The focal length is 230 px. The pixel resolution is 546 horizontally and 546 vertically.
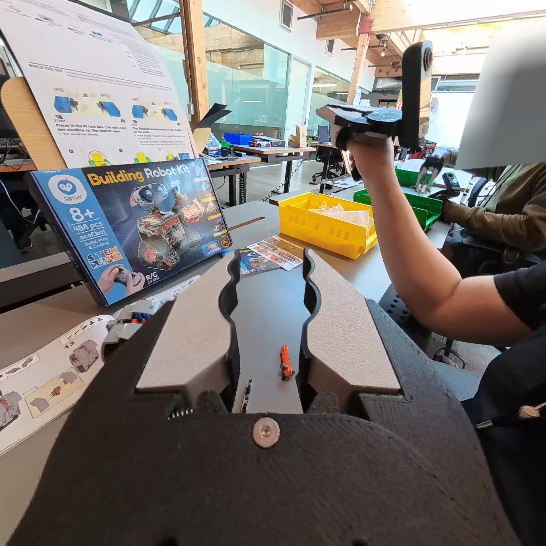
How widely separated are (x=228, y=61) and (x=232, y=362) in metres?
5.968

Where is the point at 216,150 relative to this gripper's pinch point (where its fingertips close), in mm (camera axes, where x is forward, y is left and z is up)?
(2217, 580, 1258)

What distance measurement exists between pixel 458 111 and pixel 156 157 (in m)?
3.927

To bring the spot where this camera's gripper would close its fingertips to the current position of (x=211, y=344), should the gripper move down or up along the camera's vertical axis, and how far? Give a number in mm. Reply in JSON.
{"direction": "down", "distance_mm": 38}

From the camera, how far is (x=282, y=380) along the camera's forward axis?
32.9 cm

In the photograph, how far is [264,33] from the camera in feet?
15.112

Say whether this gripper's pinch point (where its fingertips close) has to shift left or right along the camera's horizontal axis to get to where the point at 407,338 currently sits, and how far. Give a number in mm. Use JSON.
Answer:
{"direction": "right", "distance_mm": 45}

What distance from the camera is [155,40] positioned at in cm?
341.6

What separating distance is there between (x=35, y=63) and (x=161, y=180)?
9.50 inches

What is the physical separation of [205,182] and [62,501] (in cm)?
58.6

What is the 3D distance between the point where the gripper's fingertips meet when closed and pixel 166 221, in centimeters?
40.4

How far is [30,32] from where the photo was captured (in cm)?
37.7

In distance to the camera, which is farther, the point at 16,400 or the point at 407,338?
the point at 16,400

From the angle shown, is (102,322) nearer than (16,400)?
No

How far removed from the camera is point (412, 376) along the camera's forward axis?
0.213 ft

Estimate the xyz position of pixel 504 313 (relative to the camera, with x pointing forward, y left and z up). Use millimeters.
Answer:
(331, -334, -58)

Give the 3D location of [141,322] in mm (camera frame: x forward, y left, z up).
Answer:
(255, 146, -55)

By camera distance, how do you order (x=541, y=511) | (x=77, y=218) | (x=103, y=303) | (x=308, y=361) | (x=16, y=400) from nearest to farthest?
1. (x=308, y=361)
2. (x=541, y=511)
3. (x=16, y=400)
4. (x=77, y=218)
5. (x=103, y=303)

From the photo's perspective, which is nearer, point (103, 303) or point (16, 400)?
point (16, 400)

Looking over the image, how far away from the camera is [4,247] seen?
1.360 meters

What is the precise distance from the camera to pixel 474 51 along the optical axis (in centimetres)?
460.1

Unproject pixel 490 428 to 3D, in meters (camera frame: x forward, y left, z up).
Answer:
(0.247, -0.234, -0.168)

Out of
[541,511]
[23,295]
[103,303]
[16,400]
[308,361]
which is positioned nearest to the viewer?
[308,361]

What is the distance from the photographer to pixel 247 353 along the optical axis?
0.364 meters

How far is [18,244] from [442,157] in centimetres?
287.0

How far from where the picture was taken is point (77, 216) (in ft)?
1.200

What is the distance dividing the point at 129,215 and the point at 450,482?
0.505m
